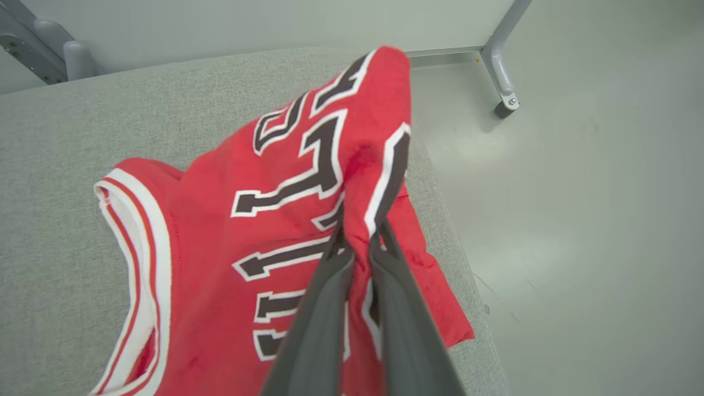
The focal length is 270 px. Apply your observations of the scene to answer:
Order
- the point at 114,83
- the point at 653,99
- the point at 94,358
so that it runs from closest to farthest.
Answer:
the point at 94,358, the point at 114,83, the point at 653,99

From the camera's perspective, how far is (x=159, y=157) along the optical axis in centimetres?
23.5

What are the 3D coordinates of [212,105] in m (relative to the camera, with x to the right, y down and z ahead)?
(-0.137, -0.090, 0.265)

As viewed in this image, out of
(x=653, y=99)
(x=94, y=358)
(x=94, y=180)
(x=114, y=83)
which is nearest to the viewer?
(x=94, y=358)

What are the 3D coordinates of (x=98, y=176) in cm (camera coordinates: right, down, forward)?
(-21.4, -1.7, 22.1)

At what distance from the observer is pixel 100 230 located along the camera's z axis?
8.15 inches

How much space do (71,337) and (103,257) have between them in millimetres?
58

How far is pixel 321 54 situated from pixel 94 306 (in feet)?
1.066

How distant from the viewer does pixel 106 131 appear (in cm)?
23.7

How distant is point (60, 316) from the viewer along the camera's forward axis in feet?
0.604

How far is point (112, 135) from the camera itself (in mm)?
236

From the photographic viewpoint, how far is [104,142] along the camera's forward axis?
232 millimetres

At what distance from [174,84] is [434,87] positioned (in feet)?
1.835

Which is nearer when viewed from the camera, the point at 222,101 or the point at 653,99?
the point at 222,101

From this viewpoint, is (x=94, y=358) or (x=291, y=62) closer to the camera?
(x=94, y=358)

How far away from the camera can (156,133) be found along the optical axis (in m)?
0.243

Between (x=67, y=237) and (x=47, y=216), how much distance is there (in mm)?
26

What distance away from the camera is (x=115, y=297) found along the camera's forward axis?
0.195 metres

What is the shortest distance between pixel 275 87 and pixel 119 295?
23.2 cm

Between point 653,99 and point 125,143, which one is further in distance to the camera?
point 653,99

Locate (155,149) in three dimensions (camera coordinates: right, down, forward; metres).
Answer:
(-0.174, -0.042, 0.237)

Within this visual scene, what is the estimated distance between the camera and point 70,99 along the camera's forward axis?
247 mm

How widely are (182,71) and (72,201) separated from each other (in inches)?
6.24
